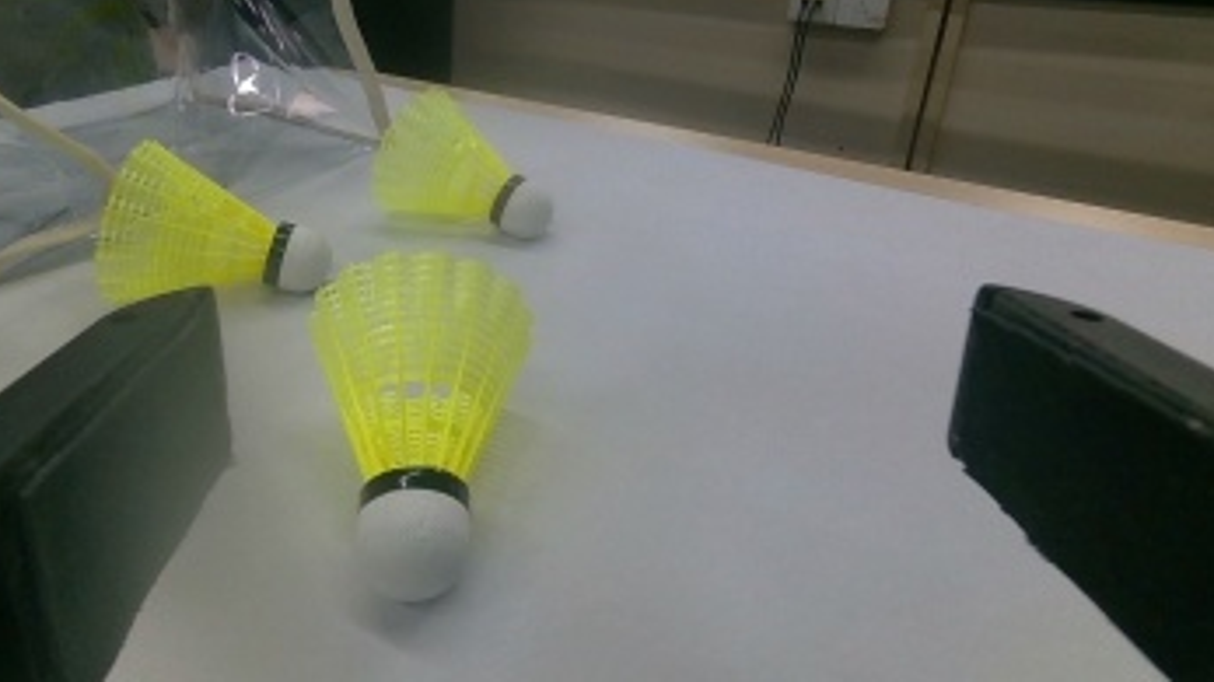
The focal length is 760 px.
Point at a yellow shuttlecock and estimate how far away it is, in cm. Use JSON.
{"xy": [421, 323], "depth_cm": 20.3}
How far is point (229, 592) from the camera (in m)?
0.179
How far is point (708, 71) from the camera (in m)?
1.681
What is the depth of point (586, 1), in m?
1.799
